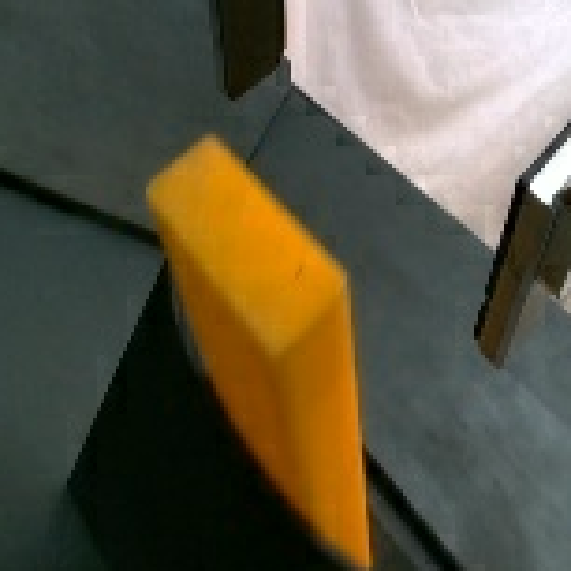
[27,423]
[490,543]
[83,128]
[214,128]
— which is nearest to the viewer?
[27,423]

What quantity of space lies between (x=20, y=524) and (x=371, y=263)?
350 millimetres

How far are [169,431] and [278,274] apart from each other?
83 mm

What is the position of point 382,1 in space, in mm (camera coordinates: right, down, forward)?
(118, -258, 705)

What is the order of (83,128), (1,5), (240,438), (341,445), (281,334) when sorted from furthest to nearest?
(83,128) > (1,5) > (240,438) > (341,445) > (281,334)

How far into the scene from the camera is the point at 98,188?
0.429m

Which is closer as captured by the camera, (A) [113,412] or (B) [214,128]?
(A) [113,412]

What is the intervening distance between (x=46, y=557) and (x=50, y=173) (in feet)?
0.850

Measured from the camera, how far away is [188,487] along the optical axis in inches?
7.15

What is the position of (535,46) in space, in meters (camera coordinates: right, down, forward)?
(0.265, -0.190, 0.604)

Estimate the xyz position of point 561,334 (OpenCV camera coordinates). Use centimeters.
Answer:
(21.7, 2.9, 44.4)

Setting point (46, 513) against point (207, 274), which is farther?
point (46, 513)

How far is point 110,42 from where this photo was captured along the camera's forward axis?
0.451m

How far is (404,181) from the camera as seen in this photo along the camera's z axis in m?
0.548

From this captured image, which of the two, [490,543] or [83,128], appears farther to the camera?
[83,128]

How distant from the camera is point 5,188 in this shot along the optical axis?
37.9 cm

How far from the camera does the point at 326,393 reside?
0.132m

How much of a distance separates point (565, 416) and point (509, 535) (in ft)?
0.292

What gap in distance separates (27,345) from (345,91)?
514mm

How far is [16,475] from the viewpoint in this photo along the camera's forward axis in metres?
0.203

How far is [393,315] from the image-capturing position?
460 millimetres

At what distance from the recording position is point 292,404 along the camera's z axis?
0.410 feet

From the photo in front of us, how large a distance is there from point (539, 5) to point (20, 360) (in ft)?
1.919
